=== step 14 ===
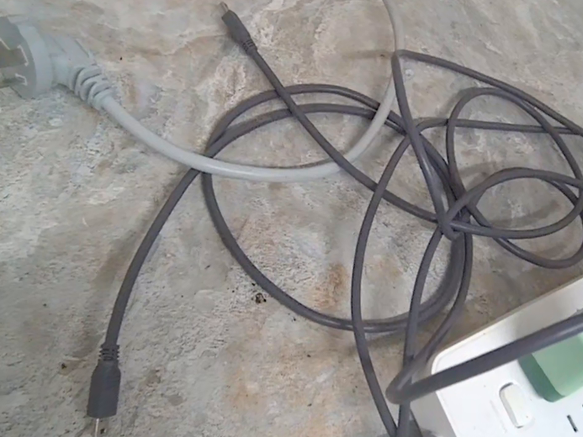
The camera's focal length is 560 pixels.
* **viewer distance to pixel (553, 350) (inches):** 9.7
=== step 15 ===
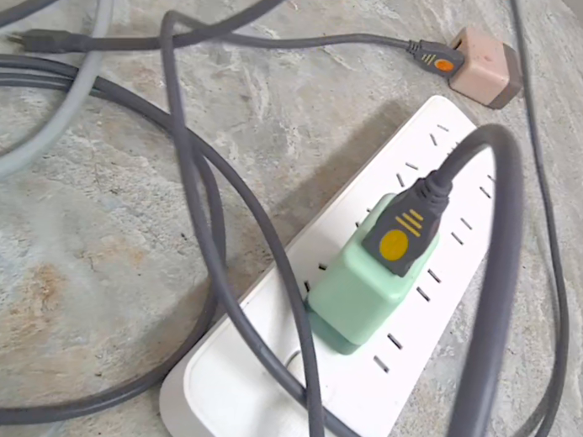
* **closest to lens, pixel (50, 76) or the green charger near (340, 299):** green charger near (340, 299)
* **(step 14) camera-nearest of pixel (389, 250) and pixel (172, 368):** pixel (172, 368)
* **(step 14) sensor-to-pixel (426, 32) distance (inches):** 15.5
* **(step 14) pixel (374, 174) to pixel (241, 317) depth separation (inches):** 2.3
